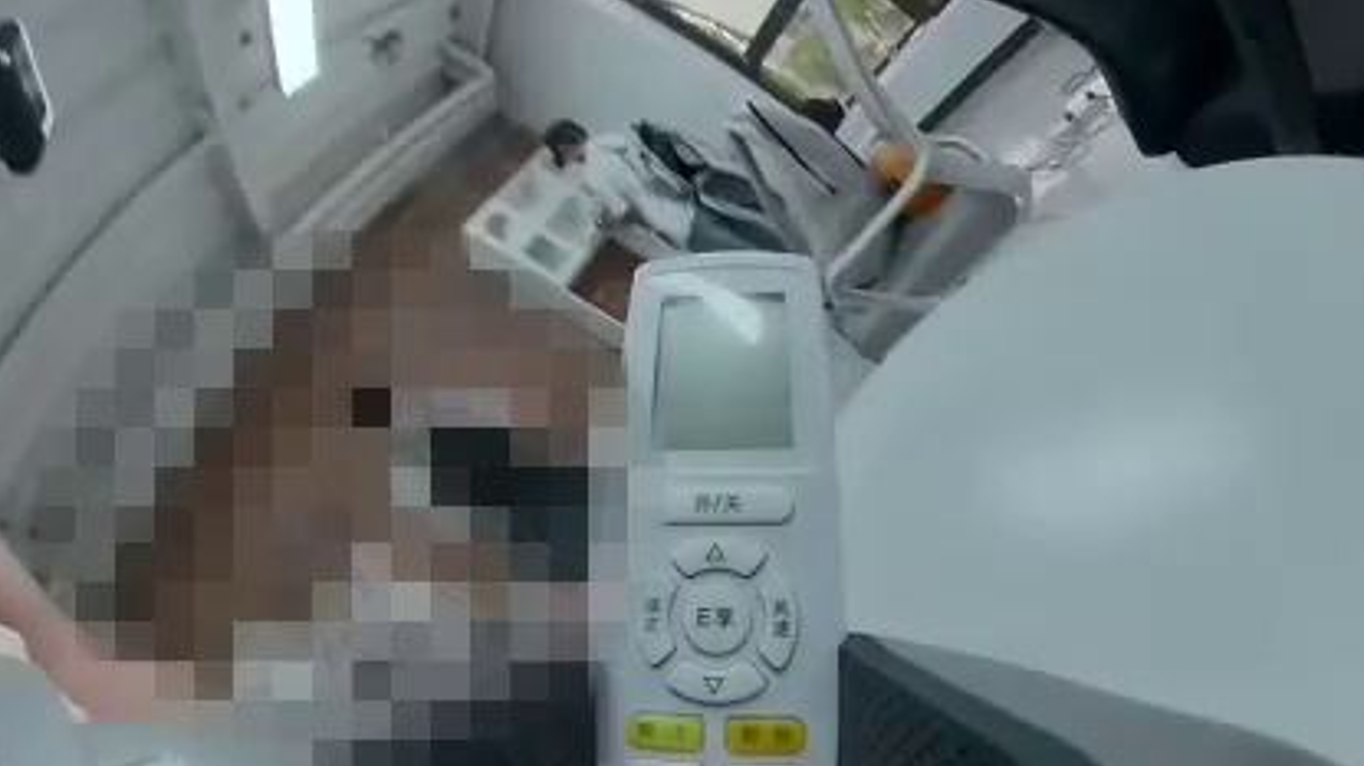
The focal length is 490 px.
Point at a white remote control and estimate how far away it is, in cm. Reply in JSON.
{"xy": [718, 715], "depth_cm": 9.9}
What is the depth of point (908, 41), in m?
2.366
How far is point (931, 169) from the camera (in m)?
0.784
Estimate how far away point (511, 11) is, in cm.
262.0
